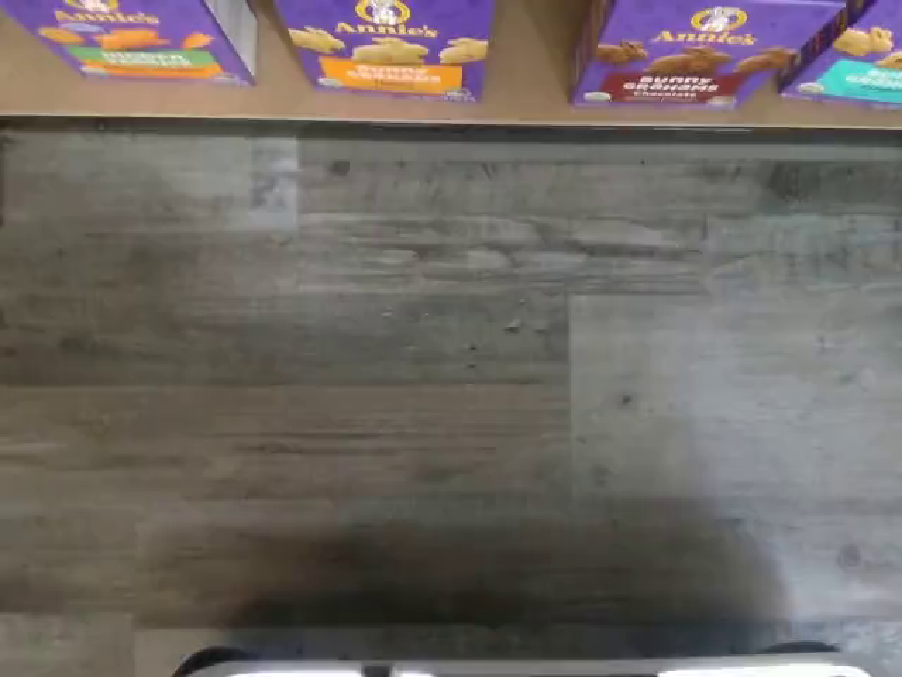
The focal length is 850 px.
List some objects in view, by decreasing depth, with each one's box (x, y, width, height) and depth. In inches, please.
purple snack box: [782, 0, 120, 107], 25.0 in
purple snack box: [0, 0, 257, 85], 24.0 in
purple snack box: [276, 0, 219, 102], 23.4 in
purple snack box: [574, 0, 272, 107], 23.3 in

